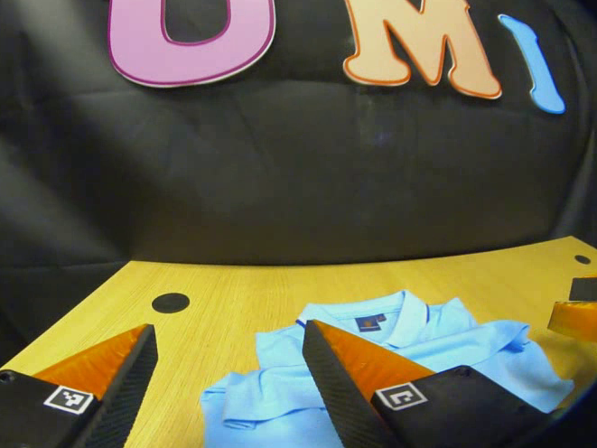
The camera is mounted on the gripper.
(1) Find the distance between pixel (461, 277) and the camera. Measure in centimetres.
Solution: 39.9 centimetres.
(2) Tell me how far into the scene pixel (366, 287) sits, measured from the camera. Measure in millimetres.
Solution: 392 millimetres.
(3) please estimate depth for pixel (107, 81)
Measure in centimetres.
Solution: 34.1 centimetres.
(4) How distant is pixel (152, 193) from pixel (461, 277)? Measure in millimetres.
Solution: 514 millimetres.
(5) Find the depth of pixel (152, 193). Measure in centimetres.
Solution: 41.0 centimetres.
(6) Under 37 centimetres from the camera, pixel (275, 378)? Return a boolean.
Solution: True
